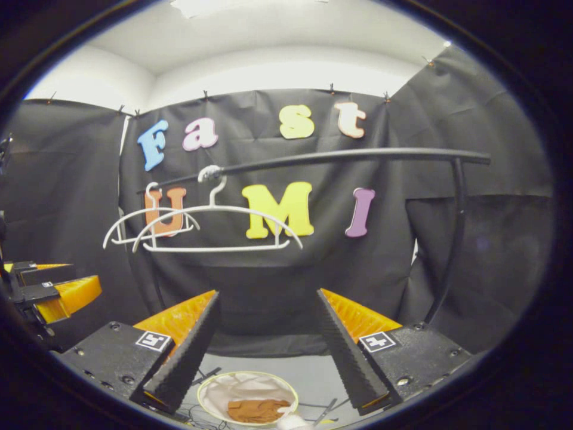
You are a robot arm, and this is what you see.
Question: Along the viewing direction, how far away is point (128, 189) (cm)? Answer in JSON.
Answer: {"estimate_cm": 94.4}

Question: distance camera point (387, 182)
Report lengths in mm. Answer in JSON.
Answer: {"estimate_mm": 979}

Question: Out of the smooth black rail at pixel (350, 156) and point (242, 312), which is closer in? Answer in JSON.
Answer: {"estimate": "smooth black rail at pixel (350, 156)"}

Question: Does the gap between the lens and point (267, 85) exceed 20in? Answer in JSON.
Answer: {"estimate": true}

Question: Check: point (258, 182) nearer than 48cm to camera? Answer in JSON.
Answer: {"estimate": false}

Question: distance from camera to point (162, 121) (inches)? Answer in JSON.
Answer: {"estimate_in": 37.3}

